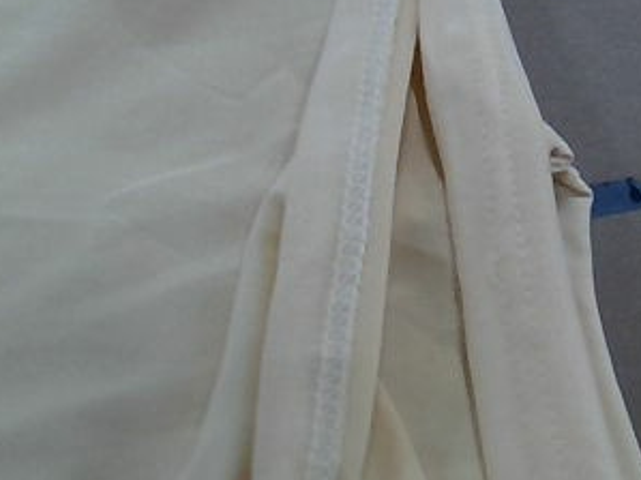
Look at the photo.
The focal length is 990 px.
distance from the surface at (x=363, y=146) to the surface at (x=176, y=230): 5.2 centimeters
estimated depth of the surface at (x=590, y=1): 28.5 centimeters
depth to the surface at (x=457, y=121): 24.9 centimeters
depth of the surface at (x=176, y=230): 26.0 centimeters
